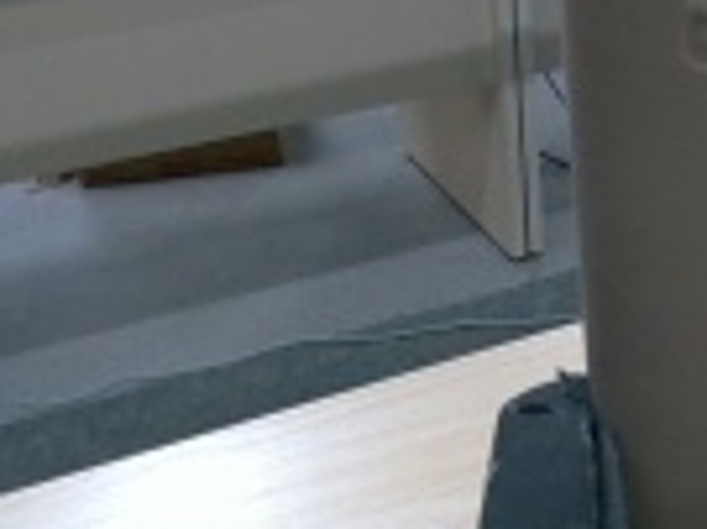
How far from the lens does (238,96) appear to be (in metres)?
1.847

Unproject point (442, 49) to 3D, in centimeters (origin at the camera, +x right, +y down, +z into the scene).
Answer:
(15.3, -34.6, 190.9)

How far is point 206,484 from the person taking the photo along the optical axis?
1.779 ft

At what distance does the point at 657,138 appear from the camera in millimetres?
77

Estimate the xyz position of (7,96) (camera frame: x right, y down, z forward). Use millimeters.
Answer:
(-461, -225, 1754)

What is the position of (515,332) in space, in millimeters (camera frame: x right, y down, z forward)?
(279, 115, 1943)

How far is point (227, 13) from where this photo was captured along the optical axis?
70.44 inches

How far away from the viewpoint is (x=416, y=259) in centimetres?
221.4

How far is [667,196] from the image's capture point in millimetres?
79

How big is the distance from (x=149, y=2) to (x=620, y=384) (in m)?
1.730

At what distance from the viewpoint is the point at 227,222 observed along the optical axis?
96.27 inches

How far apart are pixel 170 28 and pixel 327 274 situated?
58.9 cm

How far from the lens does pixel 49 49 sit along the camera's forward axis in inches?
68.71

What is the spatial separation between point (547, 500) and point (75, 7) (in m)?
1.726

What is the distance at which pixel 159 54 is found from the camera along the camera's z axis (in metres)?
1.788
